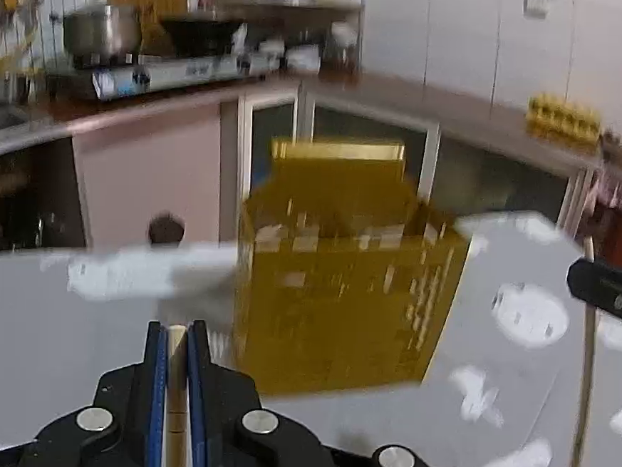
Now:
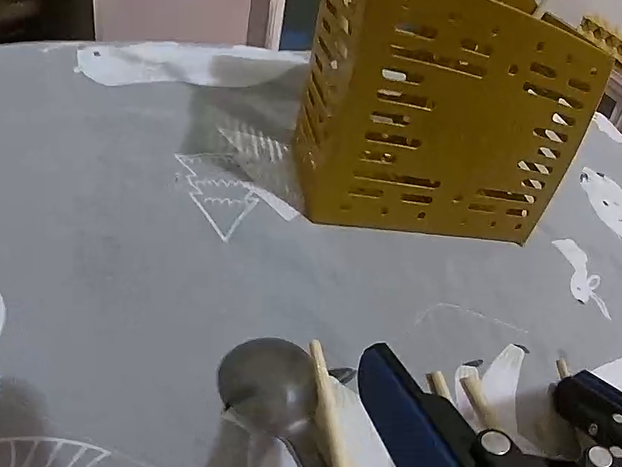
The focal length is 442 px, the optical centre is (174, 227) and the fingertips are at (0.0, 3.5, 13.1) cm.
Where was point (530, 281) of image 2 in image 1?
[422, 413]
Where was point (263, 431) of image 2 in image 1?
out of view
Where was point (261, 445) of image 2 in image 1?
out of view
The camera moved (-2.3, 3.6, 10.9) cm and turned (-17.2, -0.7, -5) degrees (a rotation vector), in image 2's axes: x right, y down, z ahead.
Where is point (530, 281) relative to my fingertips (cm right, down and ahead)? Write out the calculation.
Match in image 1: (422, 413)
Lens distortion: too large to triangulate
Depth ≈ 18.7 cm
Right of the camera ≈ 20.0 cm
Down from the camera ≈ 3.0 cm
Offset = (right, down, depth) - fingertips = (20.0, 3.0, 18.7) - (0.0, 3.5, 13.1) = (20.0, -0.5, 5.6) cm
Would the fingertips close on that exact spot? no
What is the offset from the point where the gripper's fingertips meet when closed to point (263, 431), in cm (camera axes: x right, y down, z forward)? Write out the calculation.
Match in image 1: out of view, so can't triangulate
Depth ≈ 14.0 cm
Right of the camera ≈ 3.1 cm
Down from the camera ≈ 7.1 cm
Offset = (right, down, depth) - fingertips = (3.1, 7.1, 14.0) - (0.0, 3.5, 13.1) = (3.1, 3.6, 0.9) cm
Would the fingertips close on that exact spot? no
